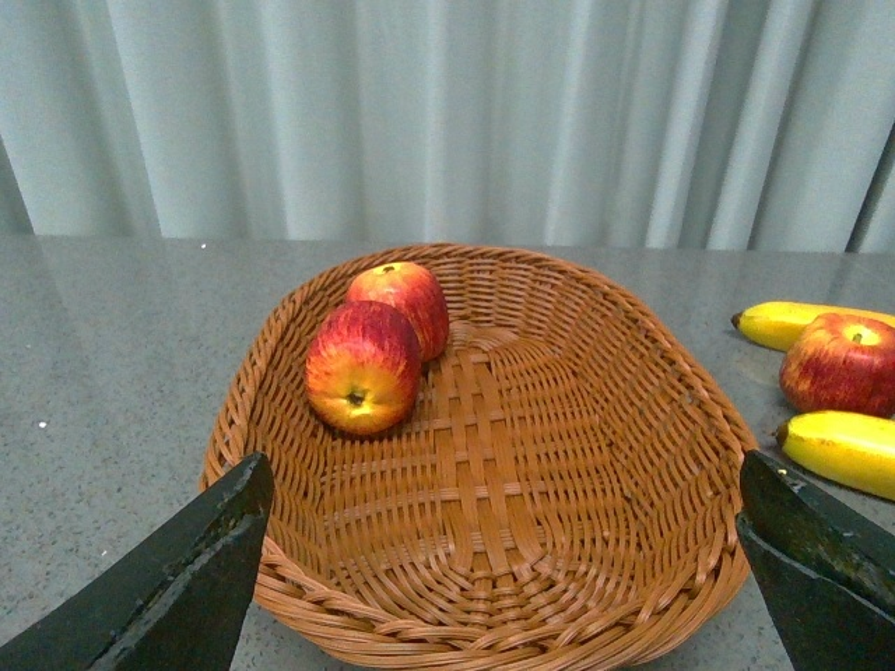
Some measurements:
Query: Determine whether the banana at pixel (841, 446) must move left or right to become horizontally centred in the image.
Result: Left
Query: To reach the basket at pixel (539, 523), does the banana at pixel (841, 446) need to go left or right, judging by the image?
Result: Left
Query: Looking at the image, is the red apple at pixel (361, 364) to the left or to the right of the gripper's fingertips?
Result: Left
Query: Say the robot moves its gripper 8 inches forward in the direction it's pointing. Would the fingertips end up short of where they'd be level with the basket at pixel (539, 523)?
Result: Nope
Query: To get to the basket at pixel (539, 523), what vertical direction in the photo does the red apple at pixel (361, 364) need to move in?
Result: Down
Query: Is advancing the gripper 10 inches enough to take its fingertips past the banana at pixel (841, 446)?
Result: Yep
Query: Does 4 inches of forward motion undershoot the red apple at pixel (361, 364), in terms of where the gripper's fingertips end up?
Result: Yep
